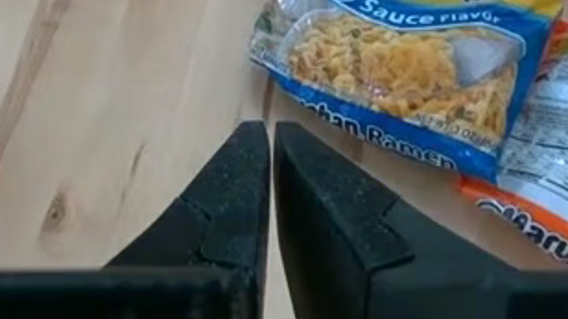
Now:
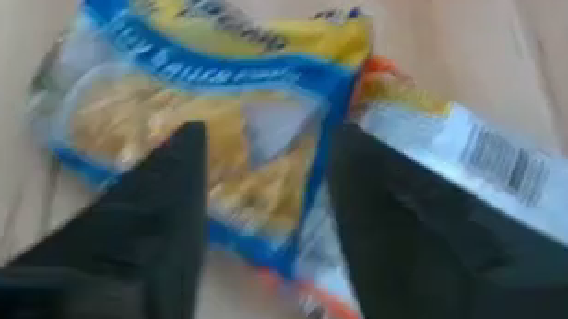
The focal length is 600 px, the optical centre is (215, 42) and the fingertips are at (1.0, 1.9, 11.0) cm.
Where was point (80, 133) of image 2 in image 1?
[297, 65]
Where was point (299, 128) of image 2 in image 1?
[501, 59]
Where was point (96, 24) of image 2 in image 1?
out of view
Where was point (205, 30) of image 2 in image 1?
out of view
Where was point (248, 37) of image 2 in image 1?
out of view
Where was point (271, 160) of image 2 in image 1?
[477, 83]
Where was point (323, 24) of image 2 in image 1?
out of view
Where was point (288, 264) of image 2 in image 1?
[493, 176]
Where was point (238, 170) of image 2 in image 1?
[446, 90]
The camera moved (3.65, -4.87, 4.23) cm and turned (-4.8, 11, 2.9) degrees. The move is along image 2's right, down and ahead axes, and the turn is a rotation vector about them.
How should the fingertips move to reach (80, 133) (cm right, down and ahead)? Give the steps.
In image 1: (297, 65)
Lens distortion: small
Corrected for the turn = (297, 65) rotated by (4.8, -11, -2.9) degrees = (181, 13)
Parallax in y = 13 - 133 = -120 px
Pixels from centre = 13 - 42 = -29 px
Depth = (focal length * move down - pixels from centre * move ahead) / parallax = (600 * (-4.87) - (-29) * 4.23) / (-120) = (-2922 - (-122.67)) / (-120) = -2799.33 / (-120) = 23.3 cm
Right of the camera = (x - centre x) * depth / focal length = (80 - 215) * 23.3 / 600 = -5.2 cm
Down from the camera = (y - centre y) * depth / focal length = (133 - 42) * 23.3 / 600 = 3.5 cm
From the fingertips = (right, down, depth) - fingertips = (-5.2, 3.5, 23.3) - (1.0, 1.9, 11.0) = (-6.2, 1.6, 12.3) cm
Is that point where the fingertips would close? no
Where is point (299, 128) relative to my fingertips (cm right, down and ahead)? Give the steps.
In image 1: (501, 59)
Lens distortion: small
Corrected for the turn = (501, 59) rotated by (4.8, -11, -2.9) degrees = (370, -2)
Parallax in y = -2 - 128 = -130 px
Pixels from centre = -2 - 42 = -44 px
Depth = (focal length * move down - pixels from centre * move ahead) / parallax = (600 * (-4.87) - (-44) * 4.23) / (-130) = (-2922 - (-186.12)) / (-130) = -2735.88 / (-130) = 21.0 cm
Right of the camera = (x - centre x) * depth / focal length = (299 - 215) * 21.0 / 600 = 2.9 cm
Down from the camera = (y - centre y) * depth / focal length = (128 - 42) * 21.0 / 600 = 3.0 cm
From the fingertips = (right, down, depth) - fingertips = (2.9, 3.0, 21.0) - (1.0, 1.9, 11.0) = (1.9, 1.1, 10.0) cm
Is that point where the fingertips would close? no
